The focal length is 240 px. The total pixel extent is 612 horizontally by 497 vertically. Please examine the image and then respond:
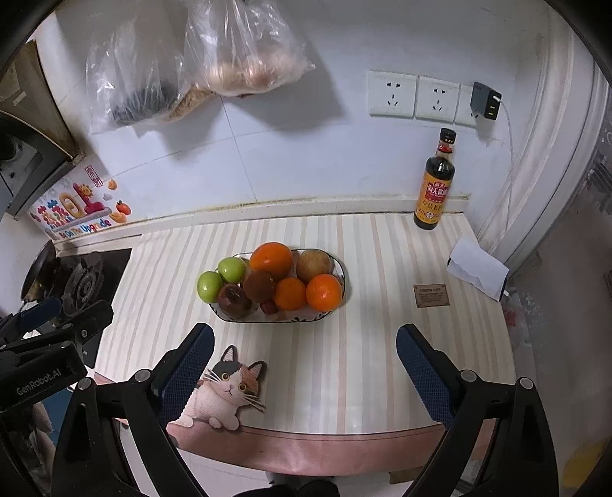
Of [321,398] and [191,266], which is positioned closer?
[321,398]

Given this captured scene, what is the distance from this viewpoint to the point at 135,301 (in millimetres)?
503

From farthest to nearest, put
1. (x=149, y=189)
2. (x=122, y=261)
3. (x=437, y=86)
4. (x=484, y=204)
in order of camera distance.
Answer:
(x=122, y=261)
(x=149, y=189)
(x=484, y=204)
(x=437, y=86)

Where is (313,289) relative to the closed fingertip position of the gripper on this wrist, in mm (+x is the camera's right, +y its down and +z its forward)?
(13, 12, 262)

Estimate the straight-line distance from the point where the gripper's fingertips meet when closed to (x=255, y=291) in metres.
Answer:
0.278

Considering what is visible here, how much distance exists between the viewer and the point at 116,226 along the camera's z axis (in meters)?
0.641

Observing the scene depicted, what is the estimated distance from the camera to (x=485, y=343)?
34.5cm

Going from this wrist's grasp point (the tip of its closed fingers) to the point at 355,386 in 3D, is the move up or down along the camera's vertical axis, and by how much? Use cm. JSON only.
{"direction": "down", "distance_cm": 17.7}

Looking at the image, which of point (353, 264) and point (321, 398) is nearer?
point (321, 398)

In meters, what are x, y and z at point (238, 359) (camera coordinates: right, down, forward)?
(-0.124, 0.186, 0.403)

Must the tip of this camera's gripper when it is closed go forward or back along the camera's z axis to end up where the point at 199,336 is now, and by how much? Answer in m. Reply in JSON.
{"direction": "back", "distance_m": 0.033}

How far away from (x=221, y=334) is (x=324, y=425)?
0.260m

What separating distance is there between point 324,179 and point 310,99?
0.190 m

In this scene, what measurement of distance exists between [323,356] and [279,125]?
1.419ft

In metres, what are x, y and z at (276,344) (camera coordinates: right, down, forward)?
(-0.052, 0.155, 0.413)

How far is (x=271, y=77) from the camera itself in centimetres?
24.1

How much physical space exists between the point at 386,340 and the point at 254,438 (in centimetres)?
29.4

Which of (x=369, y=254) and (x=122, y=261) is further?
(x=122, y=261)

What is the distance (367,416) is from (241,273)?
35.9 centimetres

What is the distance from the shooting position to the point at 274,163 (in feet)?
1.557

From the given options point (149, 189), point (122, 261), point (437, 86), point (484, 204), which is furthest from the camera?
point (122, 261)

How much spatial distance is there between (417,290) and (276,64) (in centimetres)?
46.2

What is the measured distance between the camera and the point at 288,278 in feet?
1.399

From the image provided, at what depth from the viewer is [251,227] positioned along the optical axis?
0.588 meters

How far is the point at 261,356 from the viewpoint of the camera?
15.88 inches

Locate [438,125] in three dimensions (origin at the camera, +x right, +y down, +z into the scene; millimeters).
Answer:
(266, -267, 360)

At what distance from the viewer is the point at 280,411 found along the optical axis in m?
0.342
